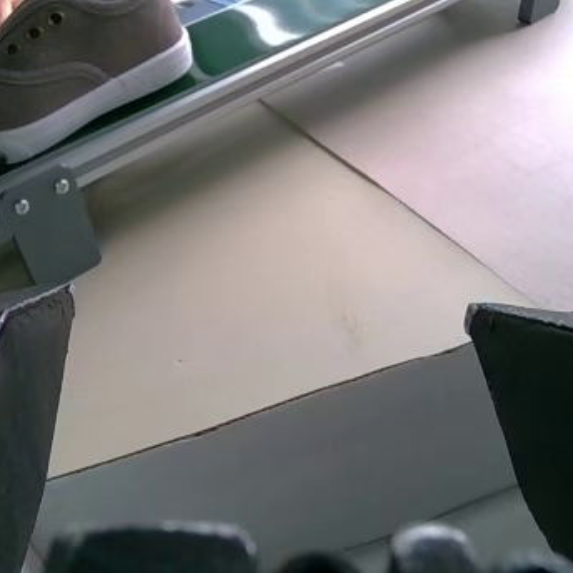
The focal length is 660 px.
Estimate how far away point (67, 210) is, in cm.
34.3
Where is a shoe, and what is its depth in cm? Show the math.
Position in the image: (77, 54)
Edges: (12, 13), (74, 131)
Size in pixels = √((74 − 12)² + (131 − 13)²) = 133 px
Actual size ≈ 6.1 cm
Distance = focal length × actual size / size in pixels = 660 × 6.1 / 133 = 30.3 cm
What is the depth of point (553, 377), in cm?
8.1
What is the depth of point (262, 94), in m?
0.392
